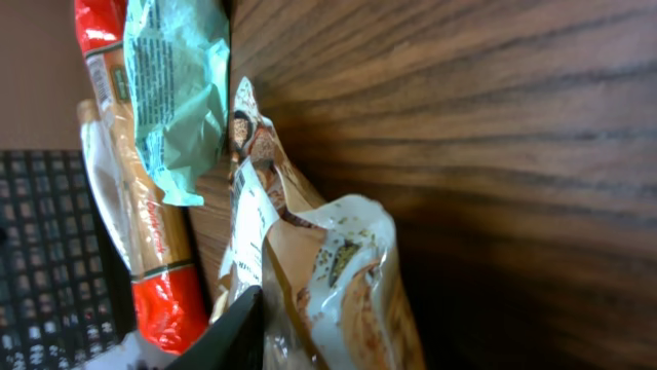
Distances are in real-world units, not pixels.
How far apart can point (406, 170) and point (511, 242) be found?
31mm

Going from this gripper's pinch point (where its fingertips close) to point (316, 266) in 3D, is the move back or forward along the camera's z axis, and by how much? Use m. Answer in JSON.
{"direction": "back", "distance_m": 0.020}

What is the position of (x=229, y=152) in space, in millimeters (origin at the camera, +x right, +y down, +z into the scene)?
(-51, -16, 176)

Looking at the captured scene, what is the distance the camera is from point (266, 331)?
0.279ft

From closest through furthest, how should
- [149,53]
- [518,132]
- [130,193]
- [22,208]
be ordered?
[518,132]
[149,53]
[130,193]
[22,208]

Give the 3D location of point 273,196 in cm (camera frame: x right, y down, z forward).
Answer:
(-1.4, 0.4, 9.2)

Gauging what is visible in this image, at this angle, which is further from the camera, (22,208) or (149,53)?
(22,208)

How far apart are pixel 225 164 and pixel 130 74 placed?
61 mm

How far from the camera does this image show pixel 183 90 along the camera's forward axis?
0.519 ft

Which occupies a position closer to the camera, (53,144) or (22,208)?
(22,208)

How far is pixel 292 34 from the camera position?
4.71 inches

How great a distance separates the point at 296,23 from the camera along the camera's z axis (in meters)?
0.116

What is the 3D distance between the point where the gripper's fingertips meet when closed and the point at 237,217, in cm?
3.9

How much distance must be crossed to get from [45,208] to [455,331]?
24.92 inches

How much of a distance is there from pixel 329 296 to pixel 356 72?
2.50 inches

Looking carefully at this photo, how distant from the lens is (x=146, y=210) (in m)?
0.246

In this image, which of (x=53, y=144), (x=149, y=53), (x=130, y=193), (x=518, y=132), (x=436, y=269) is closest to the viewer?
(x=518, y=132)

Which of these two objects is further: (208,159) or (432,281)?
(208,159)

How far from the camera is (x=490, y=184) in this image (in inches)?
2.86

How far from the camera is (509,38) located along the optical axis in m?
0.065

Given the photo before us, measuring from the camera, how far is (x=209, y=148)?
169 mm

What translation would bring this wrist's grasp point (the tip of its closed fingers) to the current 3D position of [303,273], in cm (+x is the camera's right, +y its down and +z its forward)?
(-0.5, -1.4, -1.9)

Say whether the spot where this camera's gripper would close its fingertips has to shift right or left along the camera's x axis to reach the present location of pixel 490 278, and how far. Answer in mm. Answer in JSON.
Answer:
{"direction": "right", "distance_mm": 38}

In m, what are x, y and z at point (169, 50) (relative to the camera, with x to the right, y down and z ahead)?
(-0.069, -0.059, 0.148)

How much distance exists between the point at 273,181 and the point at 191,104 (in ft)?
0.297

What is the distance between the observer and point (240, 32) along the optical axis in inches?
5.83

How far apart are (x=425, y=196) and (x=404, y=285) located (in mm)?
28
